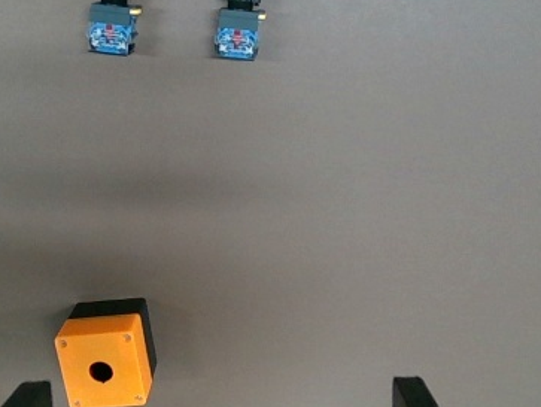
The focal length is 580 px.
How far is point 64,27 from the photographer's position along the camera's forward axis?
486 millimetres

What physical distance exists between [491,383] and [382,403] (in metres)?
0.115

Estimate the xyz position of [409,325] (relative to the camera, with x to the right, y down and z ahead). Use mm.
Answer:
(139, 122, 589)

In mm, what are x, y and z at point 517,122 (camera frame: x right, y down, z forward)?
(224, -73, 522)

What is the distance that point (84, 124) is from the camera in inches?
20.24

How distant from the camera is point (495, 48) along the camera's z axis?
499 mm

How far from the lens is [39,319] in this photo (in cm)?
57.8

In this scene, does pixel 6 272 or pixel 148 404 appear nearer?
pixel 6 272

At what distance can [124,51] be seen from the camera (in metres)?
0.471

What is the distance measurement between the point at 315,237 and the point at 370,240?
0.053 metres

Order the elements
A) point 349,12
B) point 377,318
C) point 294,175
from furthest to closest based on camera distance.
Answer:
point 377,318 > point 294,175 > point 349,12

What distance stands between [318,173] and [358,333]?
0.174 m

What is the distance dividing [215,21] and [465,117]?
0.783 ft

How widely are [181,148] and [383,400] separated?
0.340 m

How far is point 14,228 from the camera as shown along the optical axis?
546mm

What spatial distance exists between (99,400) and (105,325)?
7.1 centimetres

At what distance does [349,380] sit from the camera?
60.9 cm

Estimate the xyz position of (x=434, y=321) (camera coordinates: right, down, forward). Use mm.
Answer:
(165, 118, 587)

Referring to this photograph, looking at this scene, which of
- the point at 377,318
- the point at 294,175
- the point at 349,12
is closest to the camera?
the point at 349,12

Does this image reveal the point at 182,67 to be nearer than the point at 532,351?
Yes

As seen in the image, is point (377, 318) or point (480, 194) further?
point (377, 318)

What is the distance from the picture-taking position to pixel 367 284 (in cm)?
57.2

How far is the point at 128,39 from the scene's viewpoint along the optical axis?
1.535ft
